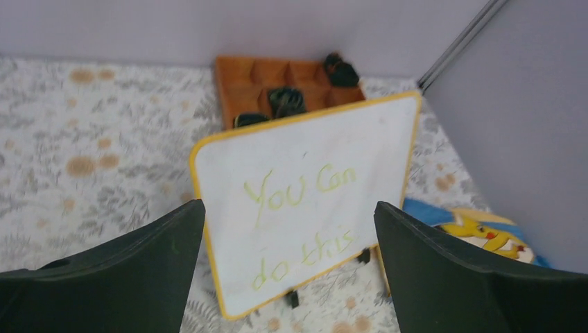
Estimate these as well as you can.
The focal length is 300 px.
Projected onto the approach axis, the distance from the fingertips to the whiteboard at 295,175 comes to 6 inches.
